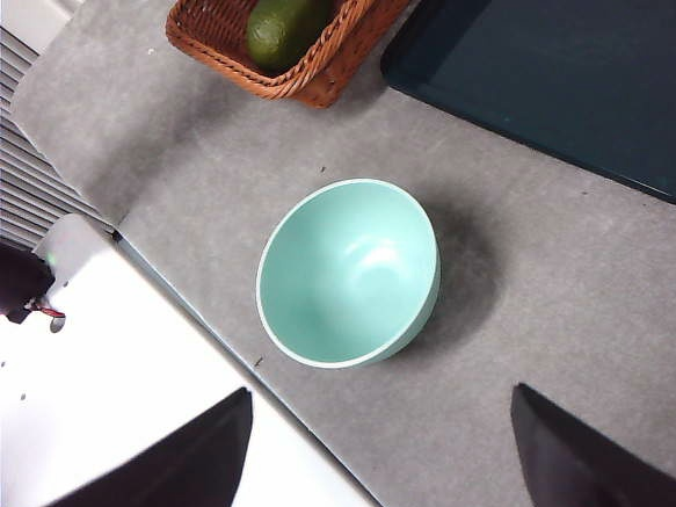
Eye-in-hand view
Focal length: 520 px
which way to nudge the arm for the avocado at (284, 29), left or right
left
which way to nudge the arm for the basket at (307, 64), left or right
left
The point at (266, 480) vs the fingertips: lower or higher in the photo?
lower
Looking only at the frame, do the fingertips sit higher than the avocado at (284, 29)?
no
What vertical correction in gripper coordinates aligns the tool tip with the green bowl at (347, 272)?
down 6 centimeters
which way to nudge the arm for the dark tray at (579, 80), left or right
right
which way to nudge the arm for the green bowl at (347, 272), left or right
left
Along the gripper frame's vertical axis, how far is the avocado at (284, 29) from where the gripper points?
up 10 centimeters
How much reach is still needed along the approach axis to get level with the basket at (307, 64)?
30 centimeters
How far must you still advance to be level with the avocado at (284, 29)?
36 centimeters
